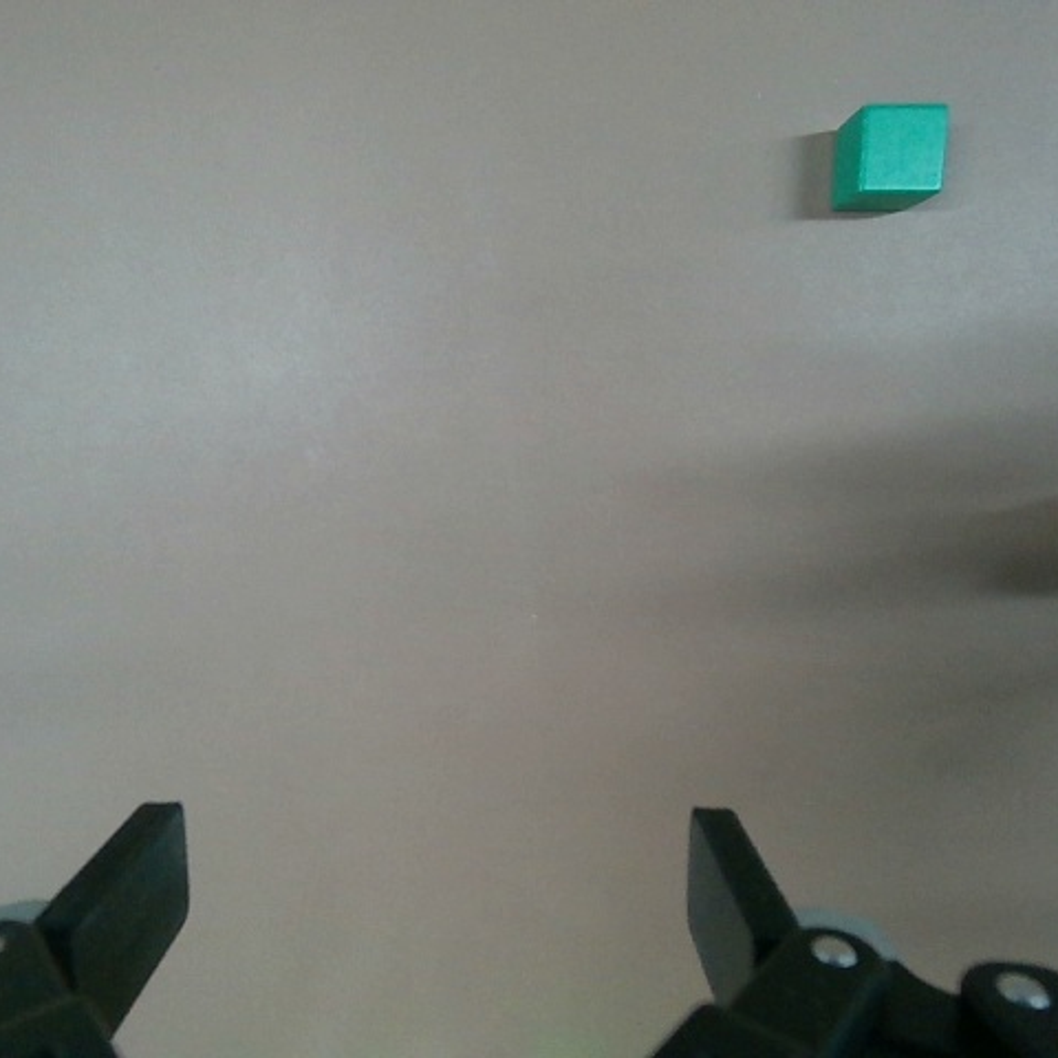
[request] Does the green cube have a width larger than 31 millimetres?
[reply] Yes.
